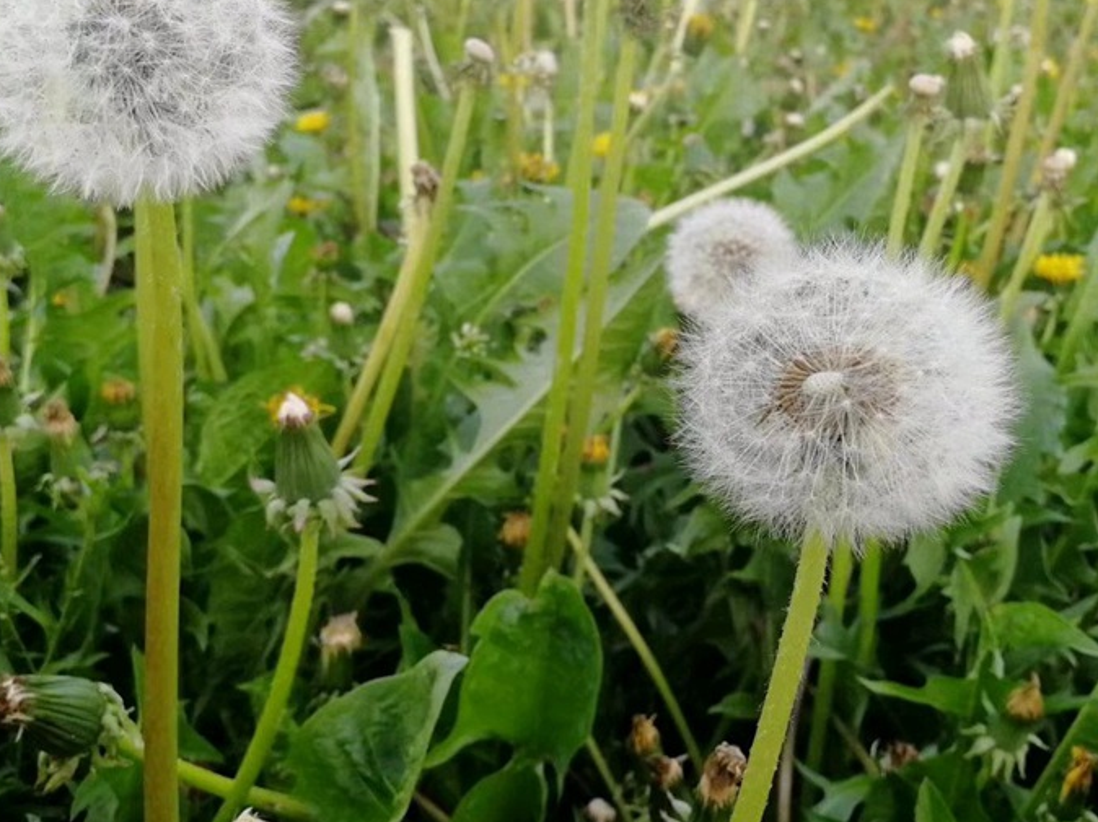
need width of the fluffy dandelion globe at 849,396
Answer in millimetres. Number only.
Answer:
45
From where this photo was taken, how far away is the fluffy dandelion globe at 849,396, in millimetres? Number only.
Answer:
308
